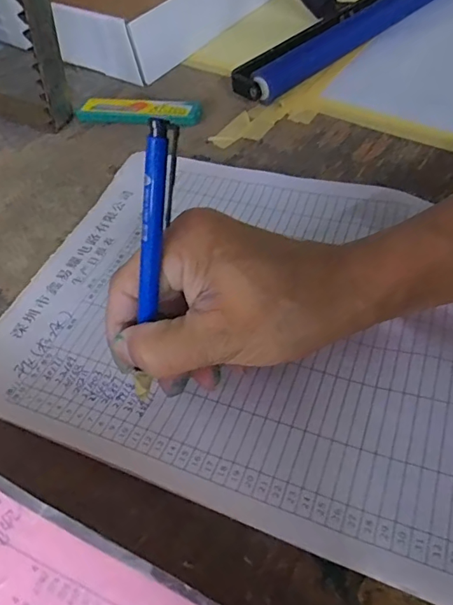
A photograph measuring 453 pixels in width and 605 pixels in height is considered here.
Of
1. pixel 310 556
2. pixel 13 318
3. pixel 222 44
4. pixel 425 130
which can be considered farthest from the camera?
pixel 222 44

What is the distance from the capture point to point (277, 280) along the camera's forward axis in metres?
0.193

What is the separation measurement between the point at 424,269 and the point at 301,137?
199 millimetres

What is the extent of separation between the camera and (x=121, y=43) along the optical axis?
0.409 meters

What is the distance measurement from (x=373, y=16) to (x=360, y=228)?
1.012ft

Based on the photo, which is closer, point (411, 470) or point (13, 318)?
point (411, 470)

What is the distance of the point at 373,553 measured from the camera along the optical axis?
18.2cm

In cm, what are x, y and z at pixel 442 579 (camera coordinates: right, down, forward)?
(8.0, 10.3, 17.2)

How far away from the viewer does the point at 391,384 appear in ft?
0.737

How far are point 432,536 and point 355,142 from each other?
0.902ft

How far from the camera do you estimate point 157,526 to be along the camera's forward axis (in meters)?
0.205

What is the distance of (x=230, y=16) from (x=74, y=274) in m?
0.367

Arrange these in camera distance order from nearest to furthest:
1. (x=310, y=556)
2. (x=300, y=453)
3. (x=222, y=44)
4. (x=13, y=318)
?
1. (x=310, y=556)
2. (x=300, y=453)
3. (x=13, y=318)
4. (x=222, y=44)

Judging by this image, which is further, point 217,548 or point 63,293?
point 63,293

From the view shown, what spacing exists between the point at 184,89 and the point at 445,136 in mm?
234

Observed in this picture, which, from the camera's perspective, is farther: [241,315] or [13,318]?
[13,318]

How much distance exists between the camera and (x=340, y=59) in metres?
0.438

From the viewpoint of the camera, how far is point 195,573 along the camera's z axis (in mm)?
193

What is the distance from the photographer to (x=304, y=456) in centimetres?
21.1

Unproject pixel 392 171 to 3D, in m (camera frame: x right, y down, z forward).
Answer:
(0.119, -0.094, 0.324)

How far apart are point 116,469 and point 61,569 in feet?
0.229

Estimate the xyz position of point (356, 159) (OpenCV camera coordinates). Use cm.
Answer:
(9.7, -10.7, 33.8)

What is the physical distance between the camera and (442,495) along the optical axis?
18.9cm
